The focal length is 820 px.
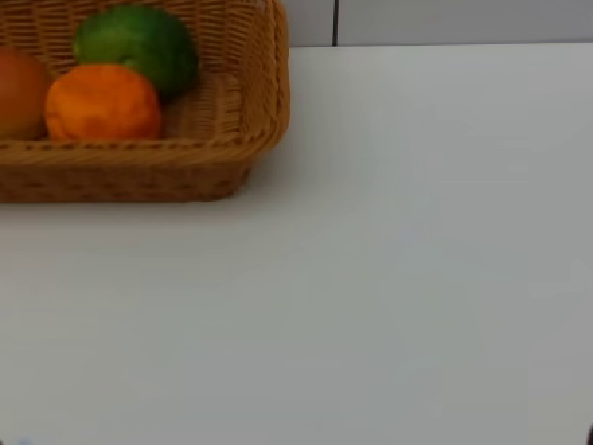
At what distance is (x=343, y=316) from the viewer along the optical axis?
0.492 meters

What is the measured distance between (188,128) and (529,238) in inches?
10.13

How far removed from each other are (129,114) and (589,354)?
1.072 ft

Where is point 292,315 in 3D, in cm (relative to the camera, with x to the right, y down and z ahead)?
(-0.2, 5.6, 49.2)

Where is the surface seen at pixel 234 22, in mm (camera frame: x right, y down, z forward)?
(-48, -156, 649)

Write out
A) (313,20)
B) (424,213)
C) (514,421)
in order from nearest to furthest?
1. (514,421)
2. (424,213)
3. (313,20)

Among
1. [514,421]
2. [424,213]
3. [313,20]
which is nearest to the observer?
[514,421]

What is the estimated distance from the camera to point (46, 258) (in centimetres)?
51.9

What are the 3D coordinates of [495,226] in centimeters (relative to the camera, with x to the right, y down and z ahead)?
(13.3, 0.3, 55.2)

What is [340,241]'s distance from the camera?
539 mm

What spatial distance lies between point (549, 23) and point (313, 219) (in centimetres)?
29.4

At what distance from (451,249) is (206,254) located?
159 millimetres

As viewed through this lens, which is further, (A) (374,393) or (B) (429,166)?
(B) (429,166)

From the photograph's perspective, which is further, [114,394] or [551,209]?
[551,209]

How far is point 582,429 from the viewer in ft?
1.444

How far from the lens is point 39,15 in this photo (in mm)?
638

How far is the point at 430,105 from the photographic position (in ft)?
2.124

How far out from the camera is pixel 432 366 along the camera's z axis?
468mm

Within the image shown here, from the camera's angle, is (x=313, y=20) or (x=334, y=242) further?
(x=313, y=20)

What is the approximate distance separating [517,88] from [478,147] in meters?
0.085

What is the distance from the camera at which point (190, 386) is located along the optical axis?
45.2 cm

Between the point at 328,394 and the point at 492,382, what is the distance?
0.093 metres

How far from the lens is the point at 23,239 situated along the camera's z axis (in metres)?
0.530
